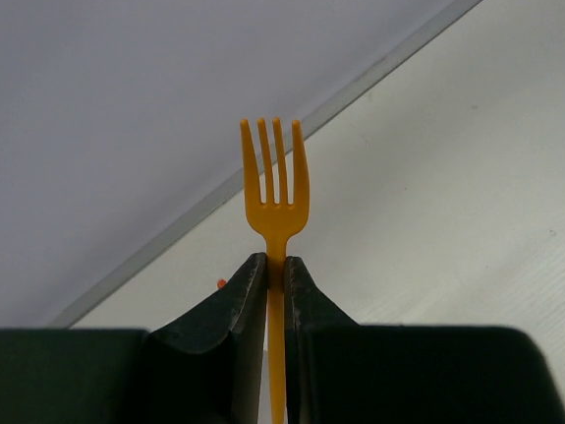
Relative to the camera, the point at (443, 261) sits at a depth of 30 cm.
The point at (399, 210) lies at a distance from the point at (167, 156) of about 22 cm.
From where the picture was taken, the point at (167, 156) is about 37 cm away.
A string stretched from the point at (404, 238) to the point at (443, 261) would measure 4 cm.
Taking the point at (553, 343) as the reference, the point at (404, 238) is farther away by 7 cm.
In this image, the depth of the point at (90, 119) is roughly 31 cm.
The real-world distance between the point at (553, 343) and the point at (90, 119) is approximately 38 cm.
